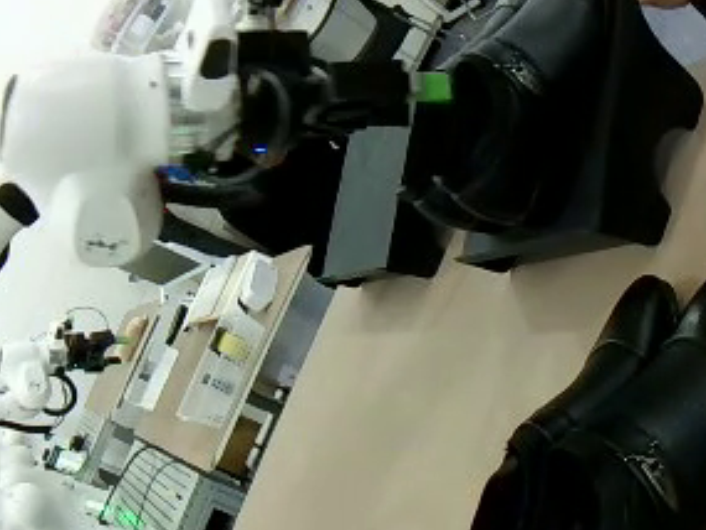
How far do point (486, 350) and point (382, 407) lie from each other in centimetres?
18.6

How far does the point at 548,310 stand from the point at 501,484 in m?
0.25

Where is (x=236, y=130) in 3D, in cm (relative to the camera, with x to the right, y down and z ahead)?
(-8.7, -10.0, 66.0)

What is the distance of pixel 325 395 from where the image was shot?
3.799 feet

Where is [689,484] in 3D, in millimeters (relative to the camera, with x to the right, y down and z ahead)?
(187, 122, 465)

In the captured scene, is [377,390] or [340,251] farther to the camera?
[340,251]

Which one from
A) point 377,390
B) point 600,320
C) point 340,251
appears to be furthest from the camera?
point 340,251

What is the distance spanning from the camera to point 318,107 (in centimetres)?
67.7

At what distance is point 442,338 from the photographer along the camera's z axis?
3.088ft

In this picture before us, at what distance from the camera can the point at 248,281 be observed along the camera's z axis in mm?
2362

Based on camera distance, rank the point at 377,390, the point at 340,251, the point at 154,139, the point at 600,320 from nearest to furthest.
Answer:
the point at 154,139 < the point at 600,320 < the point at 377,390 < the point at 340,251

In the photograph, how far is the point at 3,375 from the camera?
221.6 centimetres

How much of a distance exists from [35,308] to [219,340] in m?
2.92

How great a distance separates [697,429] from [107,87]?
45.3cm

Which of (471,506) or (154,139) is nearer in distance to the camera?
(154,139)

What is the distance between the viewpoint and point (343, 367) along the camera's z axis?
115.2 cm

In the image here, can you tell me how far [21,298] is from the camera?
4816 millimetres

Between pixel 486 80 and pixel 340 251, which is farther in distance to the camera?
pixel 340 251

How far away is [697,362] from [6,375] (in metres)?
2.04

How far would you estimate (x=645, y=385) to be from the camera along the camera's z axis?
1.685 feet

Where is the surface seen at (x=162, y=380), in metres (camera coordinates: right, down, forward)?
(-0.641, 0.375, 2.938)

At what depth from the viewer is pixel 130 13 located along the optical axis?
17.482 ft

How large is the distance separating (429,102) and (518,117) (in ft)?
0.33
